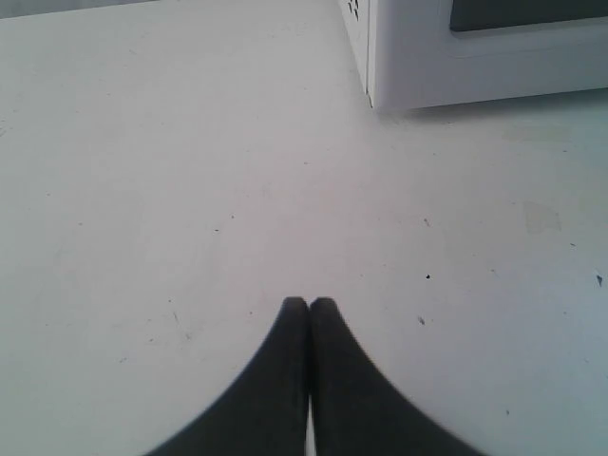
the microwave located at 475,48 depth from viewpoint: 39 centimeters
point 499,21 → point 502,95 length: 6 centimeters
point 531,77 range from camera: 41 centimeters
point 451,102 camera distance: 41 centimeters
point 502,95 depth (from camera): 42 centimeters
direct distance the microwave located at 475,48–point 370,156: 12 centimeters
